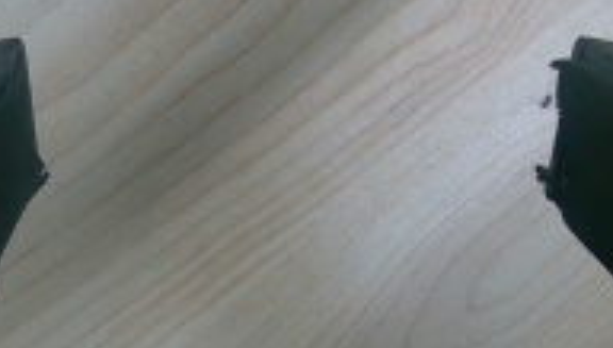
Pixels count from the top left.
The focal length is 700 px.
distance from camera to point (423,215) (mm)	189
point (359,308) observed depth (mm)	191
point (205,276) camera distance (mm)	185
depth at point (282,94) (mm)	180
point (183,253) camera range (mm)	184
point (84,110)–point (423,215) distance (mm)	93
